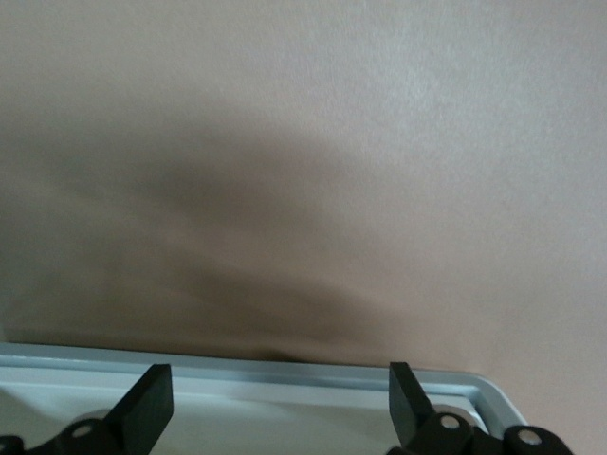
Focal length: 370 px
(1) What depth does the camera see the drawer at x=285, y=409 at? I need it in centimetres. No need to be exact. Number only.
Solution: 18
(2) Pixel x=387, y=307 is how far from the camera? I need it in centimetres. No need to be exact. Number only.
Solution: 19
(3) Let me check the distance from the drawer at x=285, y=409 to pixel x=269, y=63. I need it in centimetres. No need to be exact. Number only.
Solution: 16
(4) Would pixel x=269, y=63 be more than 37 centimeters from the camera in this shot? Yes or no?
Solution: No.
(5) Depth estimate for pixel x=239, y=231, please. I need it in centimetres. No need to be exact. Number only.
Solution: 18
